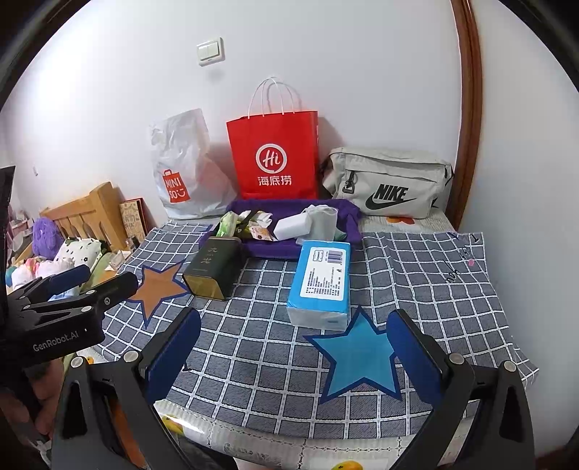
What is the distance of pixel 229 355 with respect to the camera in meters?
0.30

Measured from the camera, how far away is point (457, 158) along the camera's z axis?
0.56m

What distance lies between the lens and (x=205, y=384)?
264mm

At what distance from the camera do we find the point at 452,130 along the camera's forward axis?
20.19 inches

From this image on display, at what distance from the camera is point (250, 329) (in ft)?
1.13

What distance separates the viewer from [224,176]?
0.62 m

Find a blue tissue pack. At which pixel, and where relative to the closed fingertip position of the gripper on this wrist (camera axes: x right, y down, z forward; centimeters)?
(321,285), offset (4.1, 2.3, 20.6)

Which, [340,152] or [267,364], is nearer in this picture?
[267,364]

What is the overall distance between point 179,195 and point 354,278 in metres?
0.52

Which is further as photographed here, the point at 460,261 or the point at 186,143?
the point at 186,143

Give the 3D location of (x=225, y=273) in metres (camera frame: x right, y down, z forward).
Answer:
(-0.125, 0.050, 0.391)

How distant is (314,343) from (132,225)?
39.33 inches

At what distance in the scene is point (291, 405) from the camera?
0.24 m

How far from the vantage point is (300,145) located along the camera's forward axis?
1.731 feet

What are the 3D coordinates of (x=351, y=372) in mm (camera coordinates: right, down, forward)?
(80, 175, 267)

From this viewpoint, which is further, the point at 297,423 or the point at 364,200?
the point at 364,200

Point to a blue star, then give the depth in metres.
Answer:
(360,358), 0.284 metres

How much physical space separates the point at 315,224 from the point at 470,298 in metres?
0.38

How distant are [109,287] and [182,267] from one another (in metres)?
0.38
